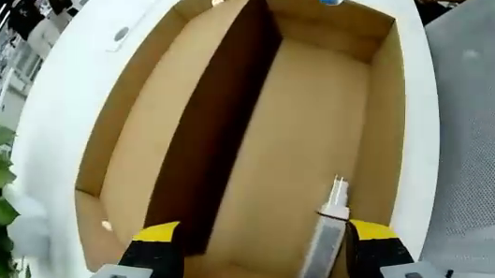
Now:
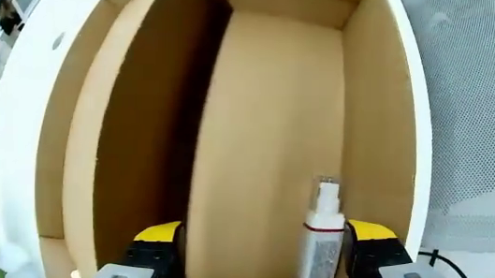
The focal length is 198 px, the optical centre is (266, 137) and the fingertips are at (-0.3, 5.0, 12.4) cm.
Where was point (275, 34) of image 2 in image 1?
[314, 62]
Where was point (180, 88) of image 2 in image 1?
[236, 96]
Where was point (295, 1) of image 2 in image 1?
[331, 36]
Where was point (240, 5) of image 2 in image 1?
[289, 34]
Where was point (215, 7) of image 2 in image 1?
[269, 33]
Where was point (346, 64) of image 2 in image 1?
[369, 92]
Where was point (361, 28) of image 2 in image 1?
[380, 64]
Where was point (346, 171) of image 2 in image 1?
[356, 176]
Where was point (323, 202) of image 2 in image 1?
[334, 195]
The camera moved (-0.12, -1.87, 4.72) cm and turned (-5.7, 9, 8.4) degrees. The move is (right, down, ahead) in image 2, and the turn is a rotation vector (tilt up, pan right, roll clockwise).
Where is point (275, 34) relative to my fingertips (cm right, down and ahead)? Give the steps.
In image 1: (314, 62)
Lens distortion: too large to triangulate
Estimated depth ≈ 18.0 cm
Right of the camera ≈ 0.9 cm
Down from the camera ≈ -10.4 cm
From the fingertips = (right, down, depth) - fingertips = (0.9, -10.4, 18.0) - (-0.3, 5.0, 12.4) = (1.2, -15.4, 5.6) cm
Is that point where the fingertips would close? no
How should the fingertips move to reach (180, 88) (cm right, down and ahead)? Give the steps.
In image 1: (236, 96)
Lens distortion: too large to triangulate
Estimated depth ≈ 14.4 cm
Right of the camera ≈ -6.9 cm
Down from the camera ≈ -3.9 cm
From the fingertips = (right, down, depth) - fingertips = (-6.9, -3.9, 14.4) - (-0.3, 5.0, 12.4) = (-6.6, -8.9, 2.0) cm
Is that point where the fingertips would close? no
